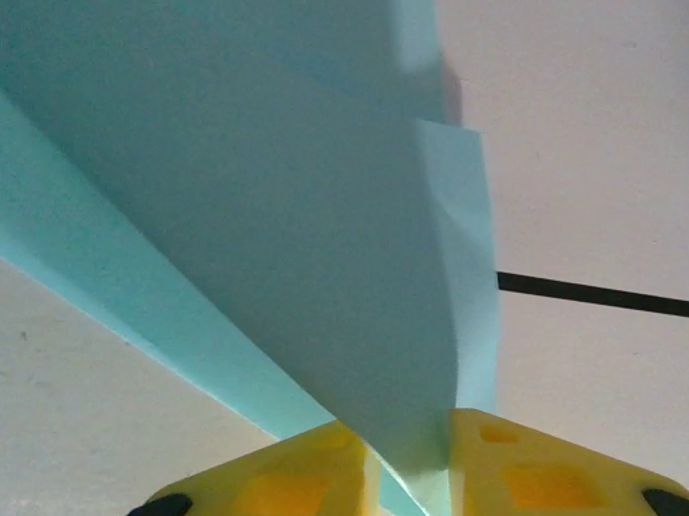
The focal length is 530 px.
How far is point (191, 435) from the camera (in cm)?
9.9
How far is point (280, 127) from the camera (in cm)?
10.3
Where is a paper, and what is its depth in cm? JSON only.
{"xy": [325, 214], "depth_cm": 10.4}
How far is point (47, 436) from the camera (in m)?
0.093
